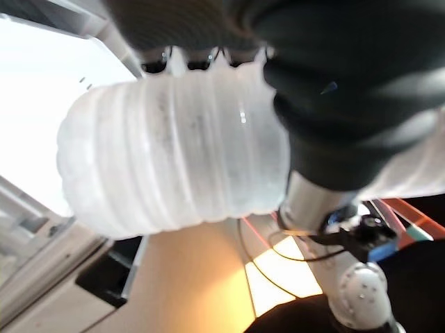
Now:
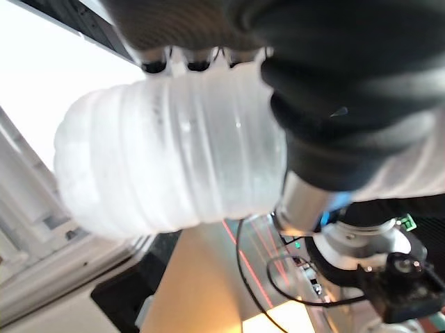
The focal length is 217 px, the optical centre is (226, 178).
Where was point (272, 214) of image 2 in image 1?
on the gripper
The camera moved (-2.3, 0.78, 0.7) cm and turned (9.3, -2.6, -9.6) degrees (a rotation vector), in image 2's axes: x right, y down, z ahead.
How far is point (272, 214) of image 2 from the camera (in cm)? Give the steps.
Same point in image 1: it moves with the camera, so can't triangulate
Estimated depth ≈ 10.9 cm
